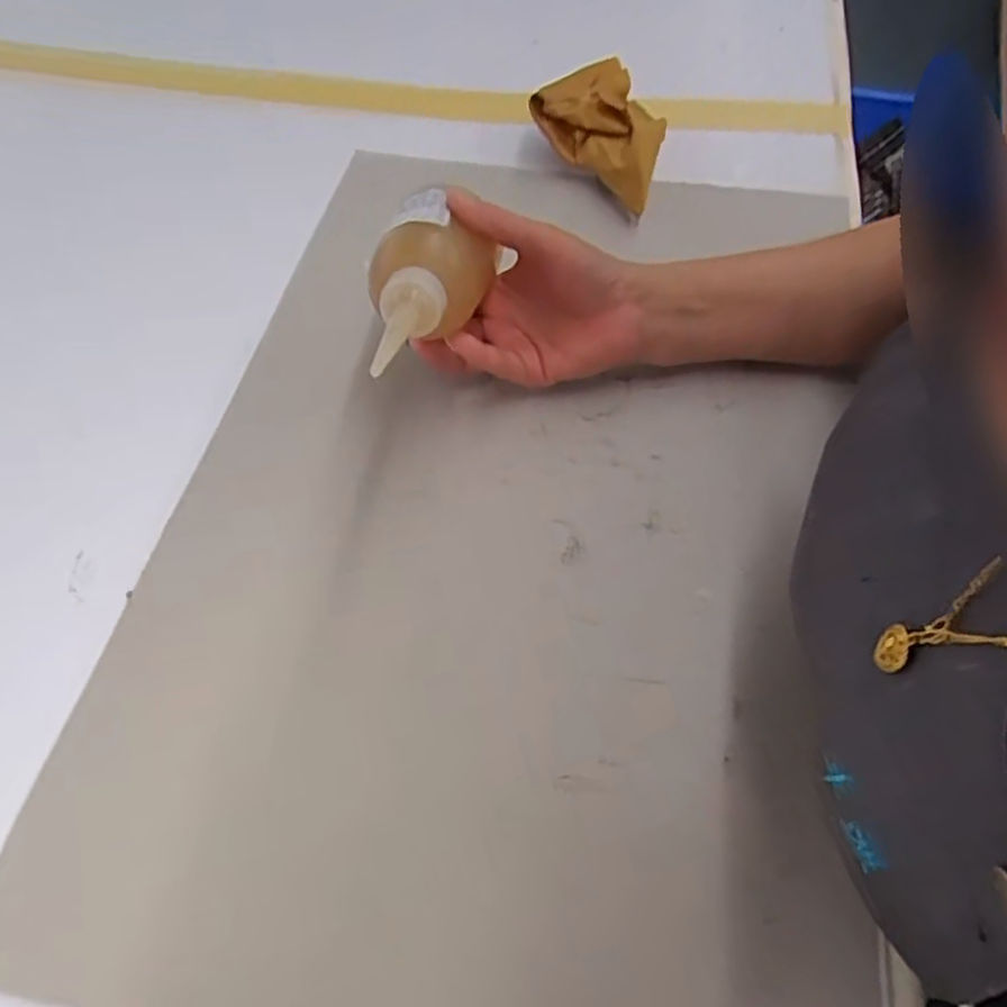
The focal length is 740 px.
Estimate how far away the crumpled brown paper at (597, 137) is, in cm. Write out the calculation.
Endpoints: (543, 85), (641, 214)
Physical span: about 11.6 cm
Span in the image = sqrt((641 - 543)^2 + (214 - 85)^2) = 162 px
Depth = focal length * physical span / span in the image = 740 * 11.6 / 162 = 53.0 cm
